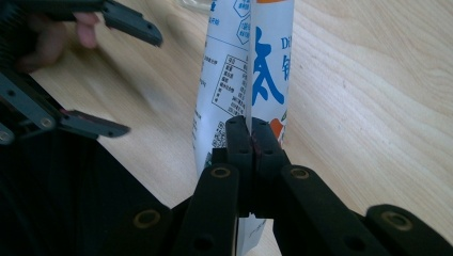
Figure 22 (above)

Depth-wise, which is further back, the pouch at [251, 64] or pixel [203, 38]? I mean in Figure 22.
pixel [203, 38]

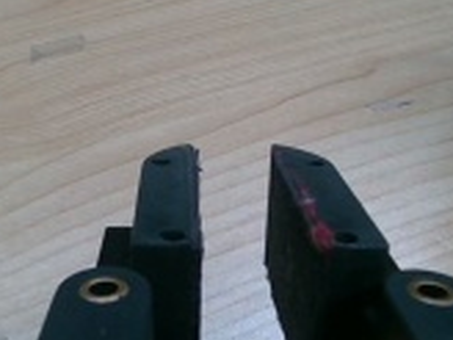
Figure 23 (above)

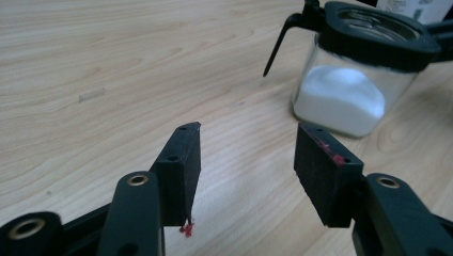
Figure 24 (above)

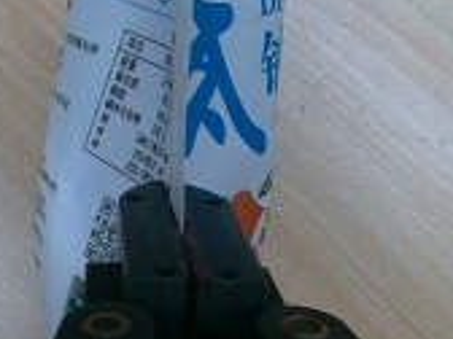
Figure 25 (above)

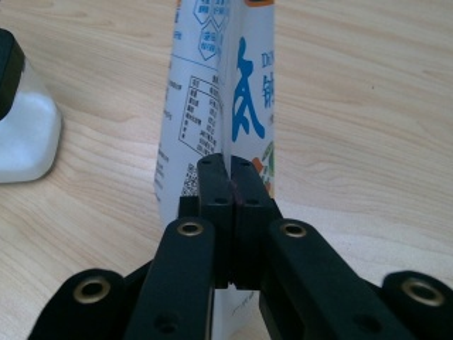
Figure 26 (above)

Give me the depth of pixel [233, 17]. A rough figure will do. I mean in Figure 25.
11 cm

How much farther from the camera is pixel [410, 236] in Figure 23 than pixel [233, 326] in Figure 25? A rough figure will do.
10 cm

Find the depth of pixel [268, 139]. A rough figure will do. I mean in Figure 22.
9 cm

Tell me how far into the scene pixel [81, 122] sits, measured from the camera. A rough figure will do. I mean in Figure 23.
20 cm

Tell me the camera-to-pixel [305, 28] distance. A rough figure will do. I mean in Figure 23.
25 cm

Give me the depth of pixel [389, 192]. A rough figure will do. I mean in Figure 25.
23 cm

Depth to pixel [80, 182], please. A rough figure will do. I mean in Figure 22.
28 cm

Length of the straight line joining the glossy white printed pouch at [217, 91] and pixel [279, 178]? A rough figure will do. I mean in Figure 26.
13 cm

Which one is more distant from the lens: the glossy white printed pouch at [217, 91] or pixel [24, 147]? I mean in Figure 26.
pixel [24, 147]

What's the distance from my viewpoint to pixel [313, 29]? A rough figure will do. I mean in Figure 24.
17 cm

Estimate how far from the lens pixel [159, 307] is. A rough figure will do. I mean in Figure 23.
8 cm

